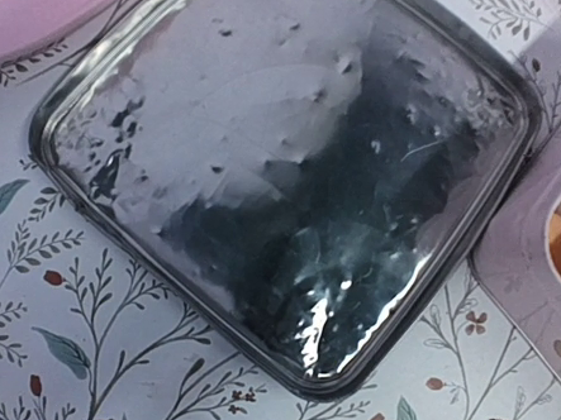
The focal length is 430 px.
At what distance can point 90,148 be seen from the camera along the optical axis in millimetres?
181

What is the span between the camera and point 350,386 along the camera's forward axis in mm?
161

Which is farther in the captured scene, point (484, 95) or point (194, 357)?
point (484, 95)

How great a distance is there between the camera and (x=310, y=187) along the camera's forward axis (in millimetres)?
180

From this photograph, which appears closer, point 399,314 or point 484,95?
point 399,314

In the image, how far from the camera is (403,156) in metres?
0.184

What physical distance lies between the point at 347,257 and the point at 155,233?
3.17 inches

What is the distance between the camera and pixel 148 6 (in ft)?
0.641

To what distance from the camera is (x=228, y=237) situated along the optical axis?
0.175m

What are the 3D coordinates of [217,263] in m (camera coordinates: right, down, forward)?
(-0.026, 0.022, 0.173)

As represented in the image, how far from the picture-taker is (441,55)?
196mm

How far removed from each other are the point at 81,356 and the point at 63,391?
2.0 centimetres

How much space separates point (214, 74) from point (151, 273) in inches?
3.65

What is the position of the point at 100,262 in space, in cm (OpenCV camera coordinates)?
(-7.8, 2.2, 17.4)

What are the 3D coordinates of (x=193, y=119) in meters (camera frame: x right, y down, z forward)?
(-0.038, -0.040, 0.184)

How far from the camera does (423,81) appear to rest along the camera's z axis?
19.2cm

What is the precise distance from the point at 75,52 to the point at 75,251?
10.0 centimetres

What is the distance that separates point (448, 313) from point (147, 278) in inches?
5.15

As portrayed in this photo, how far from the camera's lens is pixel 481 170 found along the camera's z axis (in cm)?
18.5

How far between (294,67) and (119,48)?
85 millimetres
